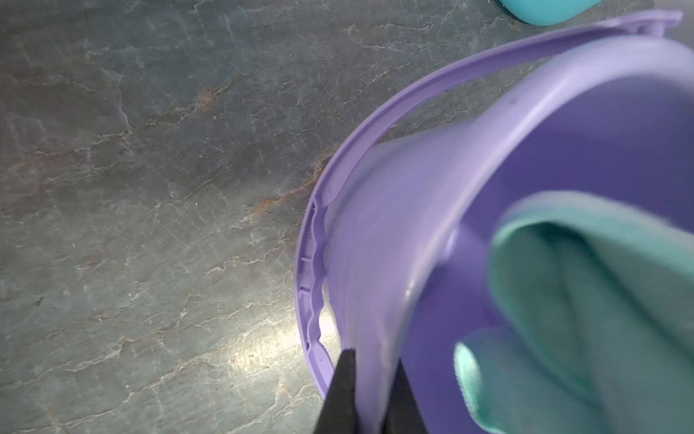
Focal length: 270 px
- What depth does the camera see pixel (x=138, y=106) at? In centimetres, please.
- 23.3 cm
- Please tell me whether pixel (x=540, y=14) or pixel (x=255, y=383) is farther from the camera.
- Pixel (x=540, y=14)
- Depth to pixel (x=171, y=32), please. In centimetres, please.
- 23.7 cm
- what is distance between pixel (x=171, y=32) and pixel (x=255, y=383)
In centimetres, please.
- 30.3 cm
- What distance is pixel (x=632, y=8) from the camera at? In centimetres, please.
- 38.9 cm
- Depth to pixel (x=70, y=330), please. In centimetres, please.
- 22.6 cm
